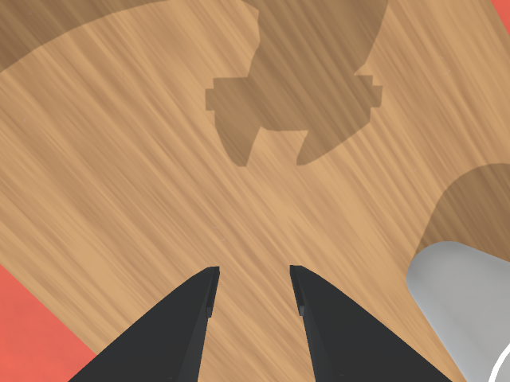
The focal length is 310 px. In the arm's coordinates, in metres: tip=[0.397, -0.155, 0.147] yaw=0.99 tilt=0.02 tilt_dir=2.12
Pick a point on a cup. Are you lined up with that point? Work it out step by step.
Cup: pixel (466, 306)
Going straight down, the gripper lands at: (252, 215)
Offset right in the picture ≈ 0.128 m
Offset up in the picture ≈ -0.036 m
Picture right, in the arm's axes = (cos(yaw), sin(yaw)) = (cos(0.99), sin(0.99)) = (0.549, 0.836)
Picture up, in the arm's axes = (-sin(yaw), cos(yaw)) = (-0.836, 0.549)
Move = offset right × picture right + offset up × picture up = 0.128 × (0.549, 0.836) + (-0.036) × (-0.836, 0.549) = (0.100, 0.087) m
New position = tip + move = (0.397, -0.155) + (0.100, 0.087) = (0.497, -0.068) m
Distance to move = √(0.100² + 0.087²) = 0.133 m
Lined up (within 0.02 m)? 0.133 ≥ 0.02, so no
